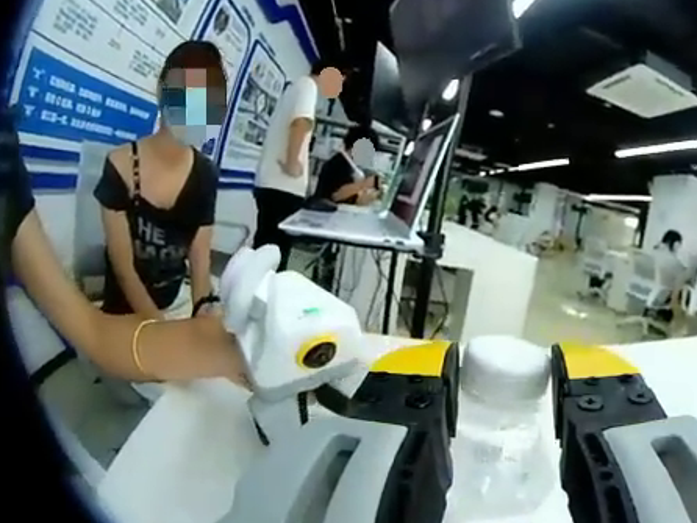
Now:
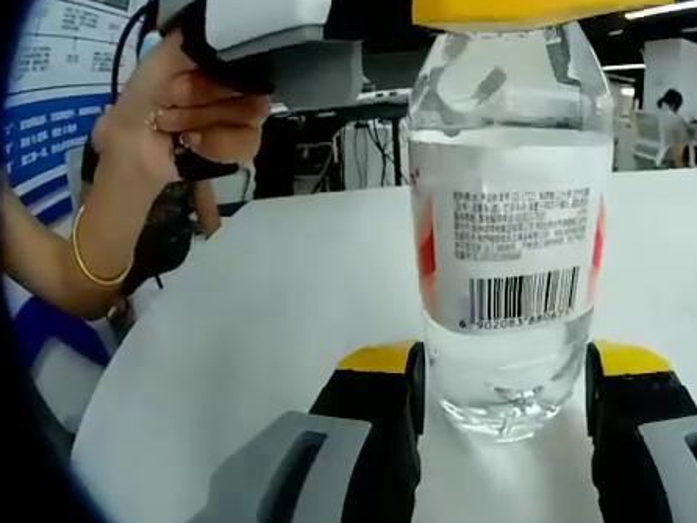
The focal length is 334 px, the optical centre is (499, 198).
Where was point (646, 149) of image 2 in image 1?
[639, 288]
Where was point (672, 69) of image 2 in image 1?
[677, 205]
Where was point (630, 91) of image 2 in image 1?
[633, 222]
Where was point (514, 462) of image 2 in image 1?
out of view
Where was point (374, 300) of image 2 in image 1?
hidden
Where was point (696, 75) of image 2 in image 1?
out of view
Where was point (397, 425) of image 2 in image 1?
on the gripper
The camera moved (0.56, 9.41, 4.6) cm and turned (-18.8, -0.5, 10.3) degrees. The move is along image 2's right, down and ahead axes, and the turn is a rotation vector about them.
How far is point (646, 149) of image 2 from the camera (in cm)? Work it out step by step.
Match in image 1: (639, 288)
Lens distortion: too large to triangulate
Depth by eye ≈ 308.3 cm
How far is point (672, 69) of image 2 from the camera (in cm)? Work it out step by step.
Match in image 1: (677, 205)
Lens distortion: too large to triangulate
Depth by eye ≈ 415.1 cm
